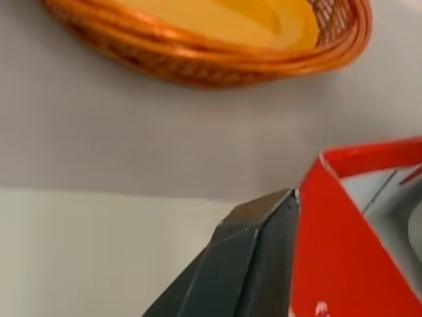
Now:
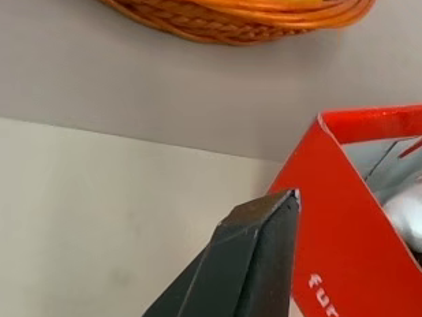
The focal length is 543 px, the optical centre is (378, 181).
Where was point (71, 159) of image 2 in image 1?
[90, 222]
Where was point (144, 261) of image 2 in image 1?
hidden
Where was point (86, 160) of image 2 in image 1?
[105, 222]
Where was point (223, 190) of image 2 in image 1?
hidden
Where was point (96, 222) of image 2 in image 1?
[119, 283]
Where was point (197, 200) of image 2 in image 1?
hidden
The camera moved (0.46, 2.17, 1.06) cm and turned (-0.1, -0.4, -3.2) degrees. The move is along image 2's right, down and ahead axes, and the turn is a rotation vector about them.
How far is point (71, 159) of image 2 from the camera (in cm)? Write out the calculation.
Same point in image 1: (90, 222)
Lens distortion: small
Corrected for the turn = (90, 222) rotated by (0.1, 0.4, 3.2) degrees = (93, 205)
Parallax in y = 205 - 159 = 46 px
Pixels from centre = 205 - 181 = 24 px
Depth = (focal length × move down - pixels from centre × move ahead) / parallax = (543 × 2.17 - 24 × 1.06) / 46 = (1178.31 - 25.44) / 46 = 1152.87 / 46 = 25.1 cm
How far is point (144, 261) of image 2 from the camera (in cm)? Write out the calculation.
Same point in image 1: hidden, so can't triangulate
Estimated depth ≈ 23.3 cm
